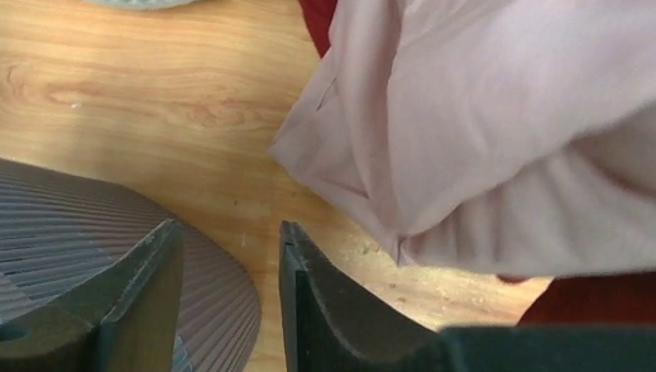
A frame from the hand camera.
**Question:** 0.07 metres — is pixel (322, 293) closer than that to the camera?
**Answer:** No

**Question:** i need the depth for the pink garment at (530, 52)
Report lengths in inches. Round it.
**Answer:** Roughly 4 inches

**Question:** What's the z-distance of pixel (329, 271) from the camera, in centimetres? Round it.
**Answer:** Roughly 11 centimetres

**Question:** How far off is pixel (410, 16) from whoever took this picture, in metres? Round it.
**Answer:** Roughly 0.28 metres

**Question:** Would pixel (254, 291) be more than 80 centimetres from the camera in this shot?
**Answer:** No

